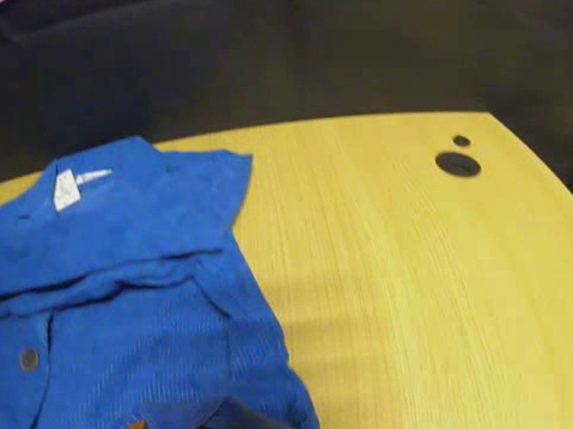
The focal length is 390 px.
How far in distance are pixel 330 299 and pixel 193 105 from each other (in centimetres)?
34.6

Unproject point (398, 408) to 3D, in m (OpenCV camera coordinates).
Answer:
(0.085, 0.134, 0.217)

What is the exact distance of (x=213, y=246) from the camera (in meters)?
0.314

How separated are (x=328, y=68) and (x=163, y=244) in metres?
0.337

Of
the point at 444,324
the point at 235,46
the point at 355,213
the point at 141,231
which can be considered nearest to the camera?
the point at 444,324

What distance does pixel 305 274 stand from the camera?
313 millimetres

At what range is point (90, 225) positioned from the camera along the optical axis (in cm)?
35.0

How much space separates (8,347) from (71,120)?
367 millimetres

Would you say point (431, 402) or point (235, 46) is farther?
point (235, 46)

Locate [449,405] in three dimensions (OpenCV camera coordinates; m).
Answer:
(0.122, 0.132, 0.214)

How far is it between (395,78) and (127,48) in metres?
0.344

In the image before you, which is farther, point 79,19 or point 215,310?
point 79,19

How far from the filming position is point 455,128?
501 millimetres

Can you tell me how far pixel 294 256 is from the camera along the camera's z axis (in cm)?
33.0

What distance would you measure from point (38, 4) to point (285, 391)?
50.1cm

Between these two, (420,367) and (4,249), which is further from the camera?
(4,249)

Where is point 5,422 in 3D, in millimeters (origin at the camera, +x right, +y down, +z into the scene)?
(-196, 172, 183)

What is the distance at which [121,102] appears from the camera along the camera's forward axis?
1.513 feet

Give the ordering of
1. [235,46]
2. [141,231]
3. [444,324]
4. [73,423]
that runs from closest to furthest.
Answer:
[73,423]
[444,324]
[141,231]
[235,46]

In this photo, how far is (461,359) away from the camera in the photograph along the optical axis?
24.1cm

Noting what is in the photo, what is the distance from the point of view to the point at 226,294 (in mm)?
281

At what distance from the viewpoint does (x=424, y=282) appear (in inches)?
11.75
